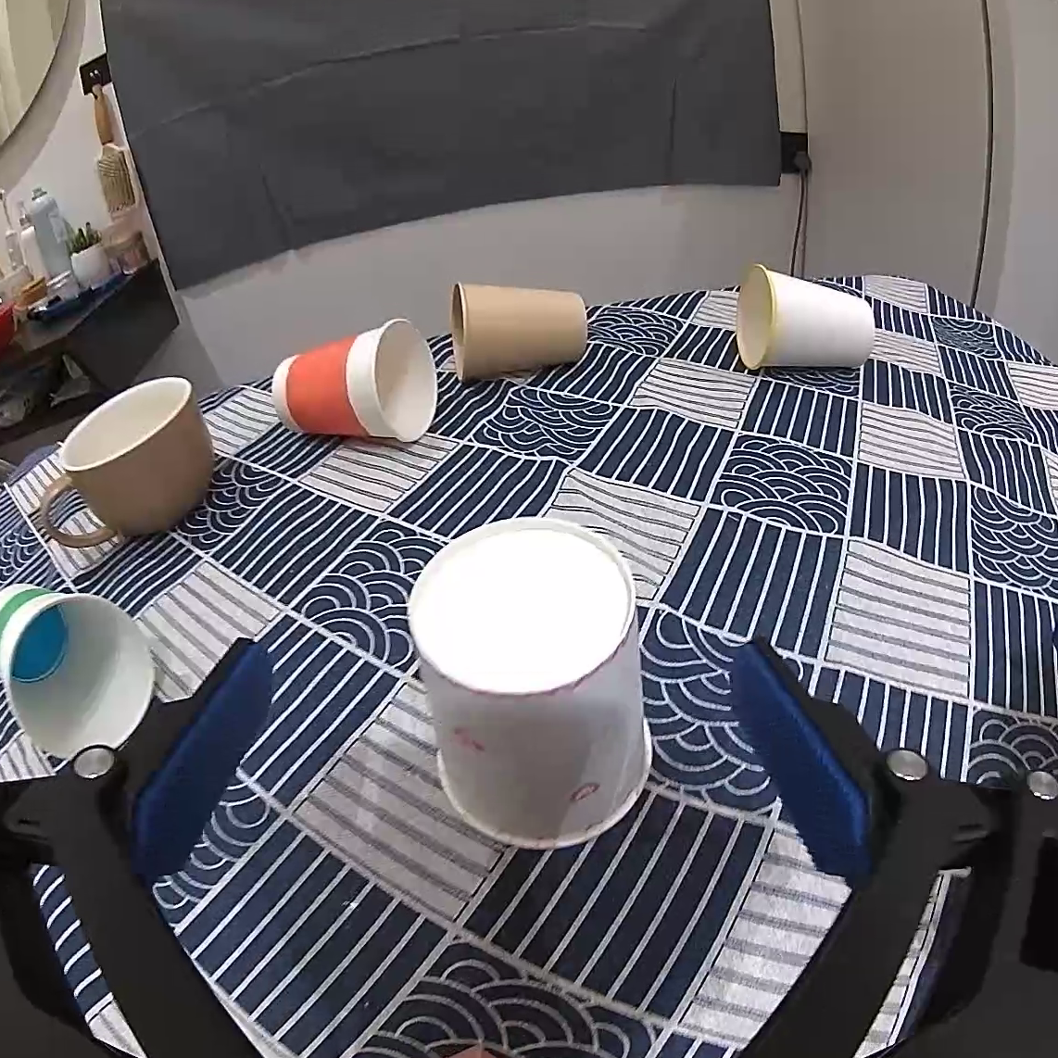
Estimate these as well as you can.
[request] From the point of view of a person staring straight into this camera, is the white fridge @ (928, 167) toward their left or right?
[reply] Left.
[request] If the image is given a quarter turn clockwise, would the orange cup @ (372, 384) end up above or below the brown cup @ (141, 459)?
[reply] Below.
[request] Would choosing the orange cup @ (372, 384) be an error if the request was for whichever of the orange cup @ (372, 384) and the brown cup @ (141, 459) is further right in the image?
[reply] No.
